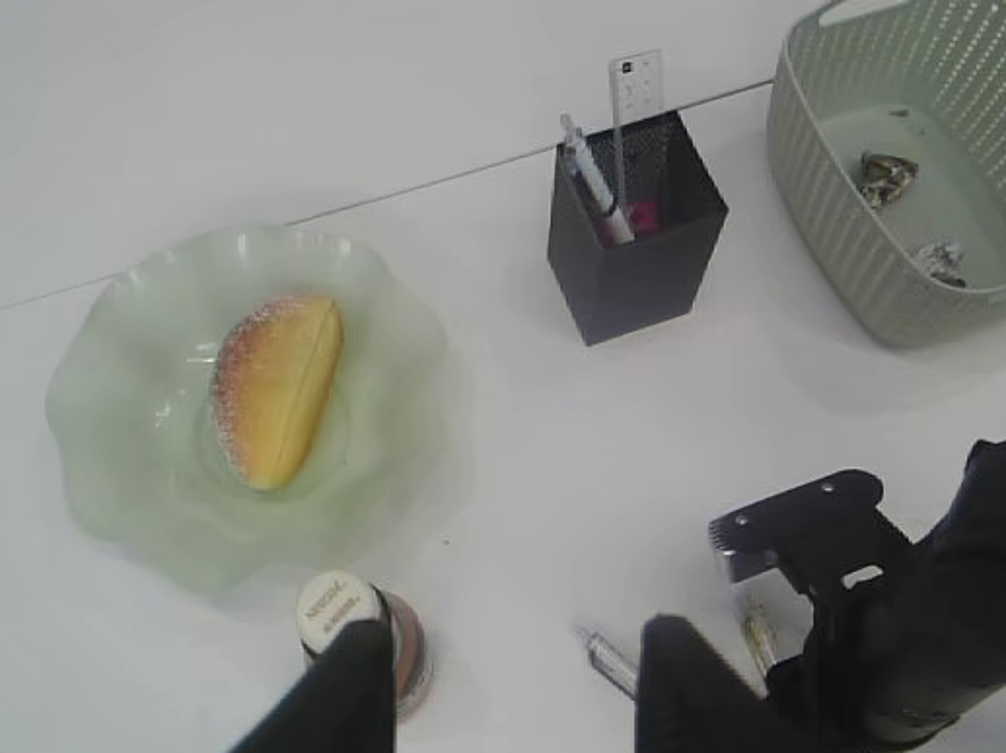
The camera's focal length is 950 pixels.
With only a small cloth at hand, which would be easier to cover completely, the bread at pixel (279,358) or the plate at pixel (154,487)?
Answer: the bread
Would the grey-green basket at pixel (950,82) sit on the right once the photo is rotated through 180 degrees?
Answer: no
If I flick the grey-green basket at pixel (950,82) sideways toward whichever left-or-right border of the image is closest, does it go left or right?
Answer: right
